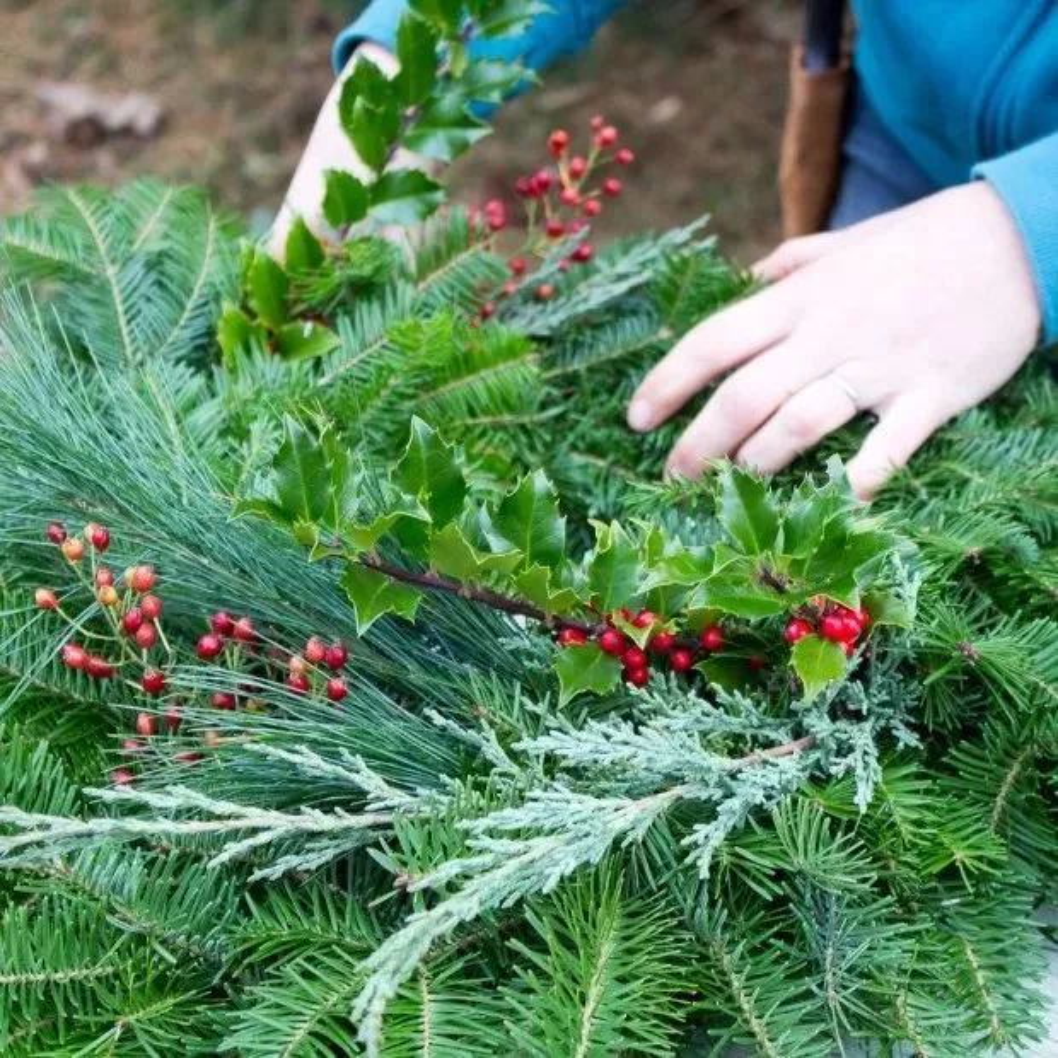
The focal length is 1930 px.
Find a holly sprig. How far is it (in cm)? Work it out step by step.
Location: (601, 587)
Opposite edges: (243, 505), (908, 613)
Size in pixels = sqrt((908 - 243)^2 + (613 - 505)^2) = 674 px
Actual size: about 23.8 cm
Distance from the camera = focal length * actual size / size in pixels = 1930 * 23.8 / 674 = 68.2 cm
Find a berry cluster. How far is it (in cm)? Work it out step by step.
Location: (144, 632)
Opposite edges: (38, 591), (335, 703)
Size in pixels = sqrt((335 - 38)^2 + (703 - 591)^2) = 317 px
Actual size: about 11.9 cm
Distance from the camera = focal length * actual size / size in pixels = 1930 * 11.9 / 317 = 72.5 cm
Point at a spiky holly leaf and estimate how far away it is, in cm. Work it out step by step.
Location: (432, 473)
Opposite edges: (412, 420), (449, 521)
Size in pixels = sqrt((449 - 412)^2 + (521 - 420)^2) = 108 px
Actual size: about 3.8 cm
Distance from the camera = focal length * actual size / size in pixels = 1930 * 3.8 / 108 = 67.9 cm
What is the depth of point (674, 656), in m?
0.718
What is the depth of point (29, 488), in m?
0.727
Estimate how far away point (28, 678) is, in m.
0.730
